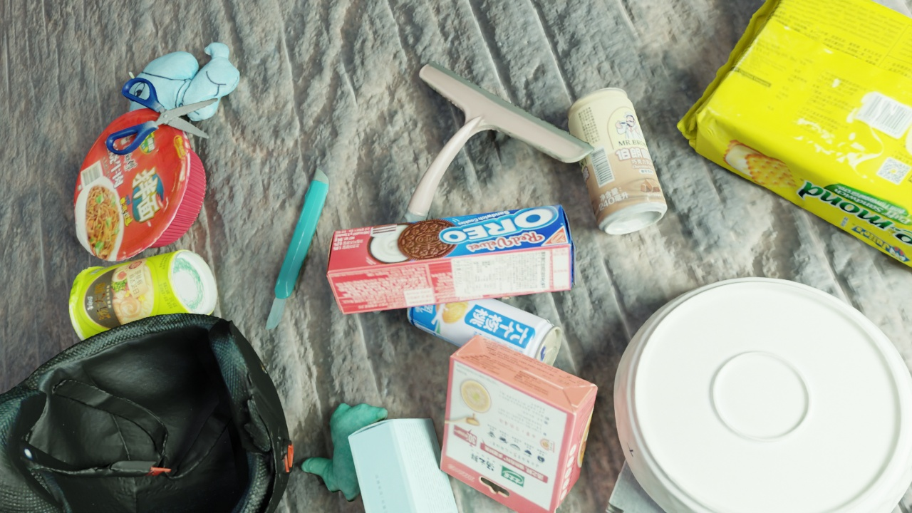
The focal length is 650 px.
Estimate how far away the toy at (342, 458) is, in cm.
63.5
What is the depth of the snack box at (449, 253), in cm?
56.9
